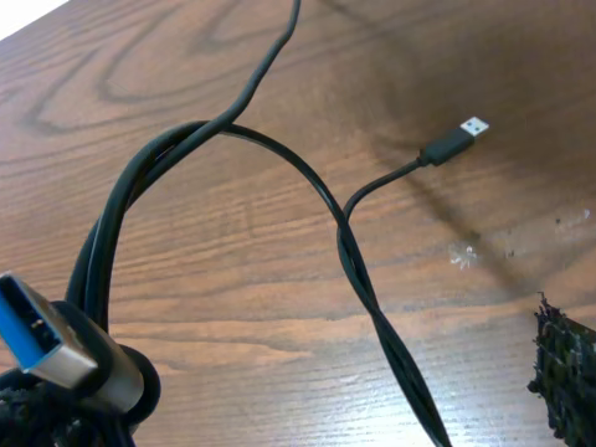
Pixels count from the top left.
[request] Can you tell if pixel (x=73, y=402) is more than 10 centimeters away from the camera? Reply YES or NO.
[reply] NO
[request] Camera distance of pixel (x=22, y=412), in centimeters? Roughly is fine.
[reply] 7 centimeters
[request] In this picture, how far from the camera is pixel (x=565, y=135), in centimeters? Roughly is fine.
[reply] 21 centimeters
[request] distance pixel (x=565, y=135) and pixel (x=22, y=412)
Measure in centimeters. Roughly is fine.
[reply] 25 centimeters
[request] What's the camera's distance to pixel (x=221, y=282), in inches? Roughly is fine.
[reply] 11 inches
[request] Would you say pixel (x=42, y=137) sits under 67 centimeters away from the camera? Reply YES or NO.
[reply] YES
